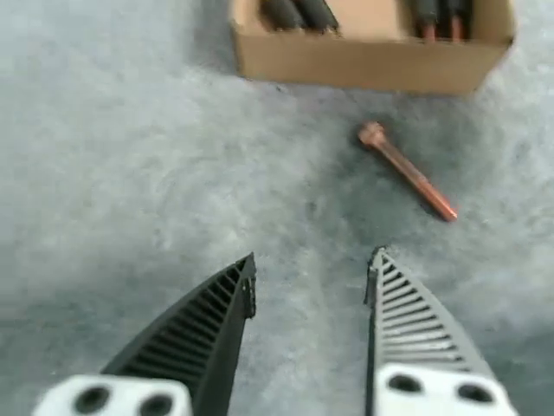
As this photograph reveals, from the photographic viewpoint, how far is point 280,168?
0.783 ft

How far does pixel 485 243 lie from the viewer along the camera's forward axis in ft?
0.72

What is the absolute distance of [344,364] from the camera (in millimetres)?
207

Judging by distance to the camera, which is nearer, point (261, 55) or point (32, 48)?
point (261, 55)

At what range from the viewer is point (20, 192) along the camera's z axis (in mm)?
245

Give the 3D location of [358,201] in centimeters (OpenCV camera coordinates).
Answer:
(4.8, -0.3, 23.0)

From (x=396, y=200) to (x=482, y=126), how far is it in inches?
2.82

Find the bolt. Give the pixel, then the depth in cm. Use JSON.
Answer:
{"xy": [407, 172], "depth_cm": 23.1}

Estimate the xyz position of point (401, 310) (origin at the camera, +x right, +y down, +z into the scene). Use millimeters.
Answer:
(31, 26, 98)

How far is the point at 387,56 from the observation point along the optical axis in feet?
0.72

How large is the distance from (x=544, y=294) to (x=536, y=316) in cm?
1.3

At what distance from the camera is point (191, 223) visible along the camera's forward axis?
233 mm

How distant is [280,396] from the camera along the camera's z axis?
205mm

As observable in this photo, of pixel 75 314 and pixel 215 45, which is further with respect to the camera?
pixel 215 45

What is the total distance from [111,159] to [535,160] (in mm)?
258

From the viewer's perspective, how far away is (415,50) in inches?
8.44

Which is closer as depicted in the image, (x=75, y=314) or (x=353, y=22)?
(x=75, y=314)

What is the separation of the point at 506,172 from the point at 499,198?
0.055 feet
